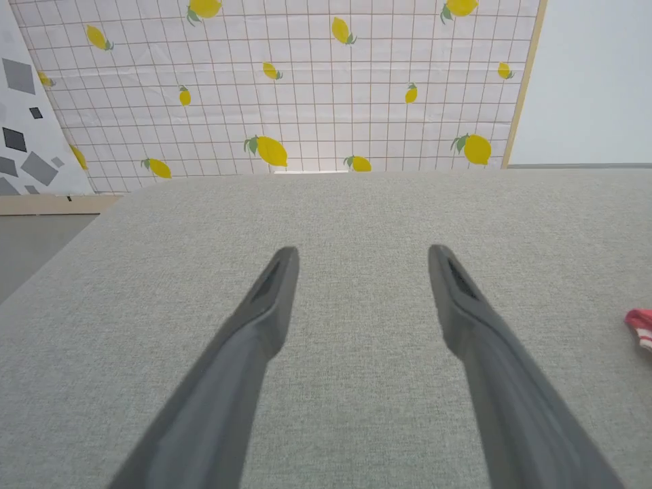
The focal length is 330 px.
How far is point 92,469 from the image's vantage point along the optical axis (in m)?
0.185

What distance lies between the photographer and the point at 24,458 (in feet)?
0.631

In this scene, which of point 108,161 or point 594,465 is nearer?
point 594,465

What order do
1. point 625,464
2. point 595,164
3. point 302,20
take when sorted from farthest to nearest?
point 595,164 → point 302,20 → point 625,464

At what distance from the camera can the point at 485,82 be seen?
0.803m

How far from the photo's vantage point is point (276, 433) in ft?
0.631

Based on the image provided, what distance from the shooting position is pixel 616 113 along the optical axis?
0.975 metres

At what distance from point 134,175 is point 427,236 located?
1005 millimetres

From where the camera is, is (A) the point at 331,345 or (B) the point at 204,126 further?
(B) the point at 204,126

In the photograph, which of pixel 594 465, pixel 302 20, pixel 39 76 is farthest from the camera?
pixel 39 76

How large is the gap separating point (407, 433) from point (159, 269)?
9.78 inches

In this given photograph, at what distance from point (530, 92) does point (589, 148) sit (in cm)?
32.2

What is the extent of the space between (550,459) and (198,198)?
0.427 metres

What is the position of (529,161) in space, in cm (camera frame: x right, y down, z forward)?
(71.0, -29.2, 109.3)

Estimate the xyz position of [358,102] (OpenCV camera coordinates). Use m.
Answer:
(0.085, -0.376, 0.858)

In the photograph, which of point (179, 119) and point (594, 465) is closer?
point (594, 465)

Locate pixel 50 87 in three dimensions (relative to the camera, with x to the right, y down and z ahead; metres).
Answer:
(-0.726, -0.415, 0.877)

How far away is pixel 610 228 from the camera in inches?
11.88

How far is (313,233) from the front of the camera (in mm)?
331

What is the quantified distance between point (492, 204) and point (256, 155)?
2.476 ft

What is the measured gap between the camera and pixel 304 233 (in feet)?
1.085

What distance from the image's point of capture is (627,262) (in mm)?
262

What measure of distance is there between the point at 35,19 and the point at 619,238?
1.213m
